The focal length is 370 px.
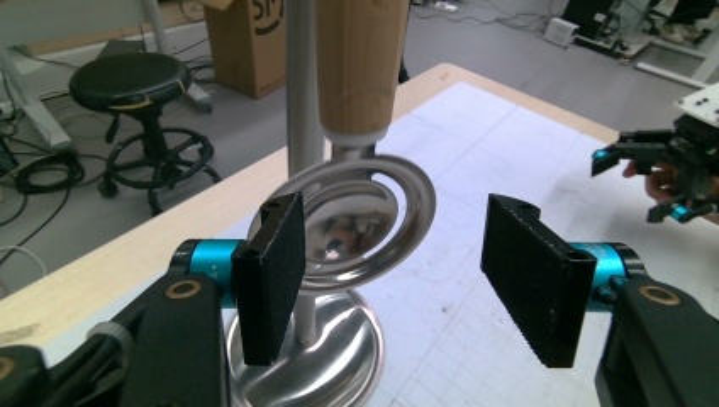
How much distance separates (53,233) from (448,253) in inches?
52.43

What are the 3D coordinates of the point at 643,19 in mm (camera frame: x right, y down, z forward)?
(2228, -1447, 2868)

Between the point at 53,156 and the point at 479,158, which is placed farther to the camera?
the point at 53,156

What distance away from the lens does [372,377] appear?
1.051ft

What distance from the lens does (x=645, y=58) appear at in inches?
113.73

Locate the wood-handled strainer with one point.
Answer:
[360, 211]

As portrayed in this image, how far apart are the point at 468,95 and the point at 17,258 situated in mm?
1367

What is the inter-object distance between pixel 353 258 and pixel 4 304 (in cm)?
39.6

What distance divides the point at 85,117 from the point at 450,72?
1.648 m

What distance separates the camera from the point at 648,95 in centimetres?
240.8

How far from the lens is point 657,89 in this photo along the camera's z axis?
2502 millimetres

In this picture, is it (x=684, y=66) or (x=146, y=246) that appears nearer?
(x=146, y=246)

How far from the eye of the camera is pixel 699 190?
0.385 metres

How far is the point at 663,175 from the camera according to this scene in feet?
1.486

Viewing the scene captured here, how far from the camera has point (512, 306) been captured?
0.090 m

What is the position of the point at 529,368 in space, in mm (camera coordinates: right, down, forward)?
(160, 156, 344)

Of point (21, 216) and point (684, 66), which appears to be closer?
point (21, 216)

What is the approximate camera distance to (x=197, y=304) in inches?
2.43
